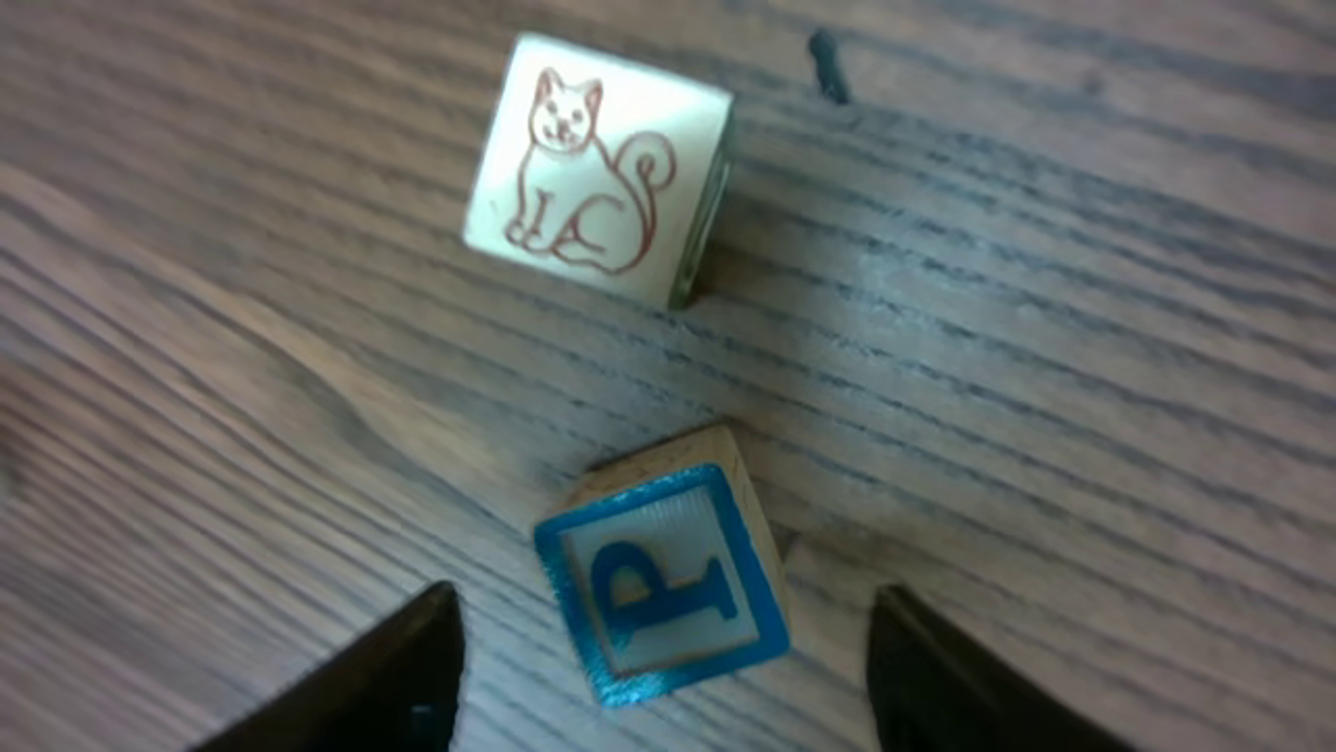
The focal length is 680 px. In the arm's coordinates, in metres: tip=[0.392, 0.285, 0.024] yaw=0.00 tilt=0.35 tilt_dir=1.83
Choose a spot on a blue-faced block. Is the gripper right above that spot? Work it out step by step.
Blue-faced block: at (656, 550)
Where the gripper would land: (660, 621)
Error right in the picture ≈ -0.001 m
Error up in the picture ≈ 0.011 m
Picture right, in the arm's axes = (cos(yaw), sin(yaw)) = (cos(0.00), sin(0.00)) = (1.000, 0.000)
Picture up, in the arm's axes = (-sin(yaw), cos(yaw)) = (0.000, 1.000)
Move = error right × picture right + error up × picture up = -0.001 × (1.000, 0.000) + 0.011 × (0.000, 1.000) = (-0.001, 0.011) m
New position = tip + move = (0.392, 0.285) + (-0.001, 0.011) = (0.391, 0.296) m
Distance to move = √((-0.001)² + 0.011²) = 0.011 m
Lined up (within 0.02 m)? 0.011 < 0.02, so yes
